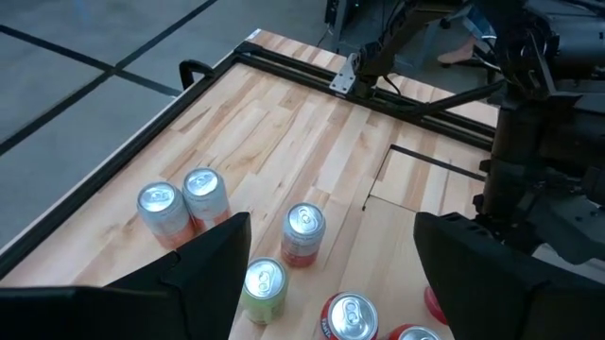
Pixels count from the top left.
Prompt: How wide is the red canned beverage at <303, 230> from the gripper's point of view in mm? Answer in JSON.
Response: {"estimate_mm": 59}

